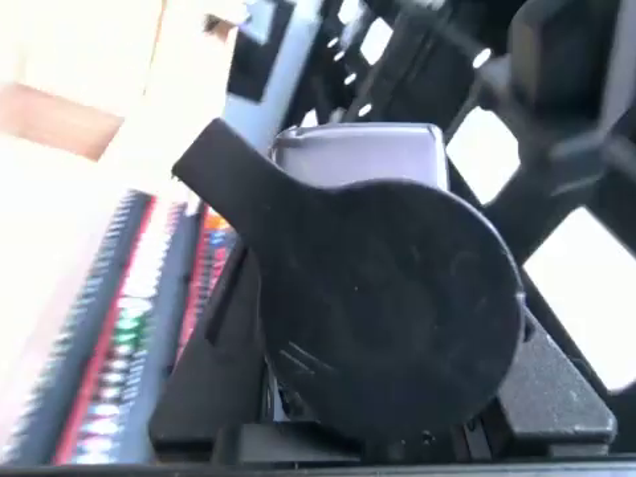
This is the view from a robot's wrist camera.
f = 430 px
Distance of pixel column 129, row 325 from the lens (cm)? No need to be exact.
Close to 58 cm.
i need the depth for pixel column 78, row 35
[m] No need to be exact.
Depth: 0.91 m.
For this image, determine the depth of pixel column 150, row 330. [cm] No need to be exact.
59 cm, roughly.
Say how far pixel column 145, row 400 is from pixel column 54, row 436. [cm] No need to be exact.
The distance is about 10 cm.
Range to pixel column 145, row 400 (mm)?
It's 504 mm away.
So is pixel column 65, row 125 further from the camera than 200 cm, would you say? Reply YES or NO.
NO
